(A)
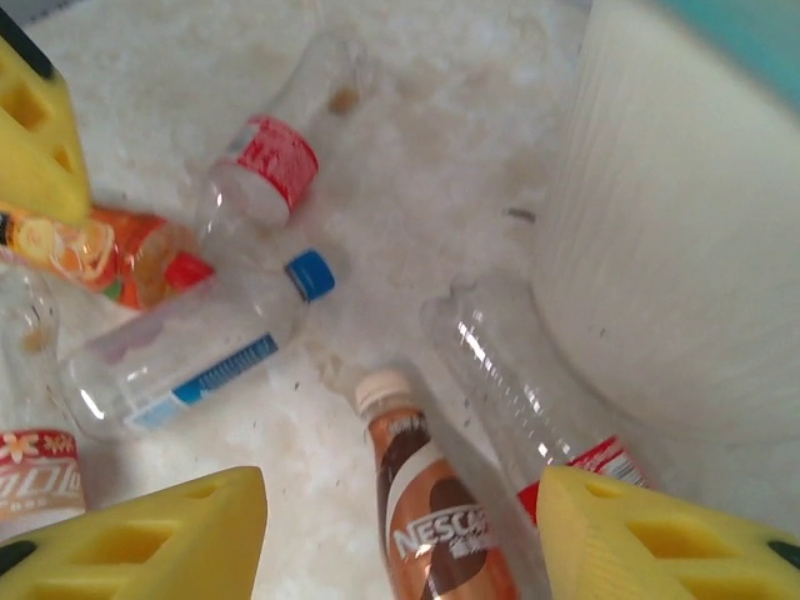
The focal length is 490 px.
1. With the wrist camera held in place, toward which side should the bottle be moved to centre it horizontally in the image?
right
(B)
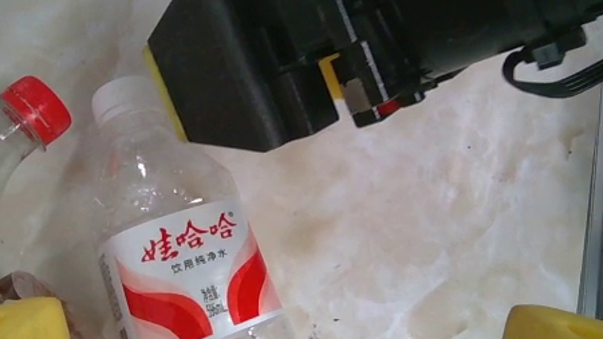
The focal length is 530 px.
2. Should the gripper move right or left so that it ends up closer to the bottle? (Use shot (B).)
left
